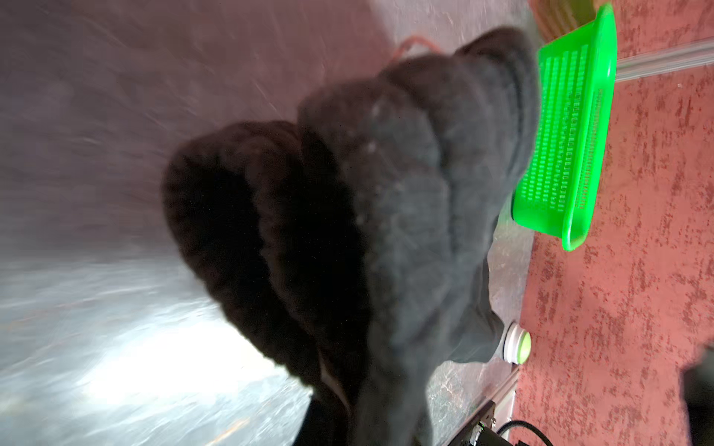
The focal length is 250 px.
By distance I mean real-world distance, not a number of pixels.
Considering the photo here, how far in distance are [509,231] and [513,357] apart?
0.283 m

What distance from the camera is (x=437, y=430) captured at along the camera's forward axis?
39.5 centimetres

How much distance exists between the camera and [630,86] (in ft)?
1.926

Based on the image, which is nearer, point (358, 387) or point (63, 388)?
point (358, 387)

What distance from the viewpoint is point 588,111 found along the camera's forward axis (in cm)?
38.5

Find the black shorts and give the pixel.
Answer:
(386, 193)

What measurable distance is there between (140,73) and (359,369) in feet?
0.512

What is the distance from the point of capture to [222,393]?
163 millimetres

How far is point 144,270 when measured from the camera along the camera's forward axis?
5.08 inches

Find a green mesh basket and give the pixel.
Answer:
(568, 135)

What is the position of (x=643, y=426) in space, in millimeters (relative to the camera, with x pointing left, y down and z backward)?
(-623, 412, -539)

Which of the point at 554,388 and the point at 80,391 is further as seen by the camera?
the point at 554,388

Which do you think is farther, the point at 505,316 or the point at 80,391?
the point at 505,316

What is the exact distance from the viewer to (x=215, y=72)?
139 millimetres

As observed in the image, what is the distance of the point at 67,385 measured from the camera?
11.5 cm

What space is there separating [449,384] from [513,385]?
43.0cm

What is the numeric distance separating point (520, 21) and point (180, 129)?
1.745ft

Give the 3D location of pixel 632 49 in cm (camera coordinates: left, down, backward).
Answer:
(-60.2, -34.8, -54.2)

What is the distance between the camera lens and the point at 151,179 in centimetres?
12.6
